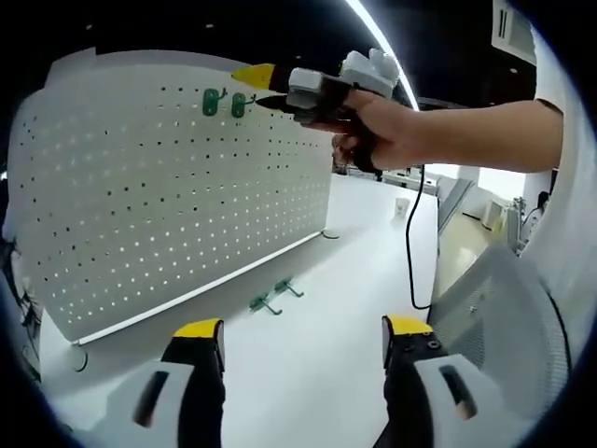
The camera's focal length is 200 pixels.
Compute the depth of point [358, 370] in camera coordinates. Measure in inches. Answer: 7.9 in.
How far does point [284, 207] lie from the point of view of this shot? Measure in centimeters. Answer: 43.7 cm.
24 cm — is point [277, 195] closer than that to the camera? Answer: No.
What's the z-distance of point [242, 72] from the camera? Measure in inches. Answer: 6.3 in.
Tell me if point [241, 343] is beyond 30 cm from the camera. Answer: No.
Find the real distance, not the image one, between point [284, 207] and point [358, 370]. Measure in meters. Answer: 0.349 m.
